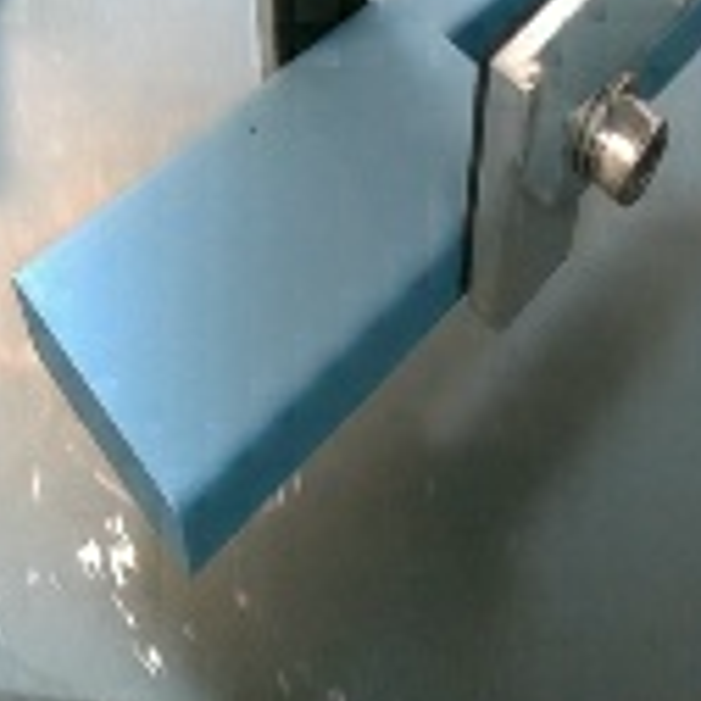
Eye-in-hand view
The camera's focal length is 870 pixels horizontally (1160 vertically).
(1) What's the depth of the point at (253, 208) in this frame?
Solution: 13 cm
(2) I want the depth gap: how far behind the point at (197, 670) is the point at (453, 397)?
Solution: 3 cm
(3) please estimate depth for the point at (425, 147)
Solution: 14 cm
(4) So how far away from us is the point at (141, 631) in this picture?
Solution: 16 cm
(5) From the camera, how far is the point at (152, 425)?
Solution: 11 cm
